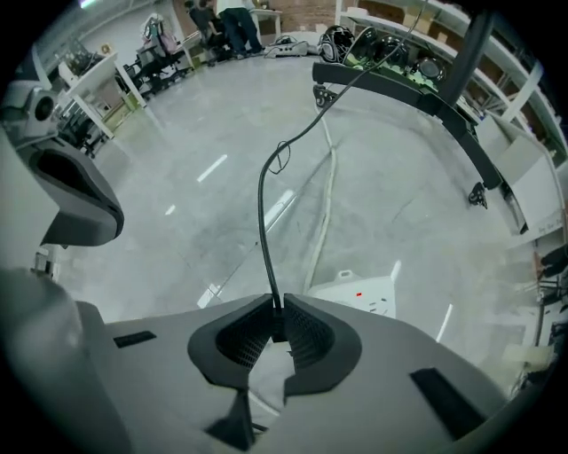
Looking through the camera, pixel (253,195) is about 0.192m away.
Between pixel (258,265) and pixel (329,186), the greater distance from the camera belongs to pixel (329,186).
In the comparison between pixel (256,211) and pixel (279,353), the closer to the camera is pixel (279,353).
Along the optical axis, pixel (224,113) lies beyond pixel (169,238) by 0.119m.
